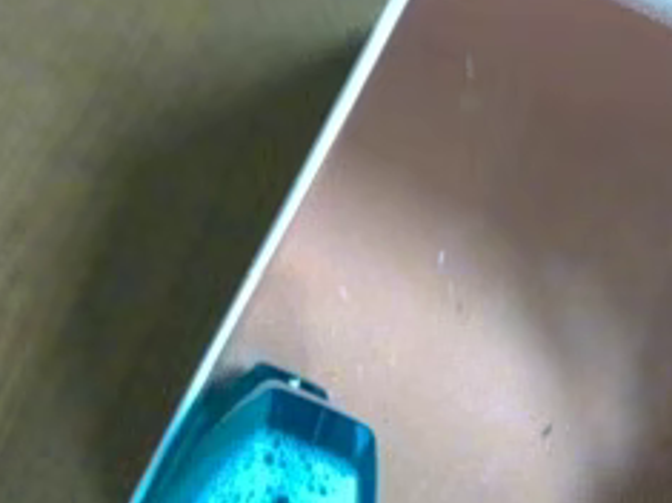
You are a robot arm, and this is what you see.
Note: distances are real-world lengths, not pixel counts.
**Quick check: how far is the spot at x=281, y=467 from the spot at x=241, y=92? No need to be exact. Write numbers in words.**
Seventeen centimetres

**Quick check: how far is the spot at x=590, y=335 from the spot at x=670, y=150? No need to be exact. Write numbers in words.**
Six centimetres

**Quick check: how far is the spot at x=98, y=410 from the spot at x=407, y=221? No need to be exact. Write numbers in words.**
Eleven centimetres

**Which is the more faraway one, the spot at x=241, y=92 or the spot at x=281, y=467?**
The spot at x=241, y=92

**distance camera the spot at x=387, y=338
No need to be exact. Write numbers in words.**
Thirty centimetres

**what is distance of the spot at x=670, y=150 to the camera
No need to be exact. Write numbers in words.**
Twenty-nine centimetres

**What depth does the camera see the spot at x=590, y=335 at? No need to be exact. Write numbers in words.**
Thirty centimetres

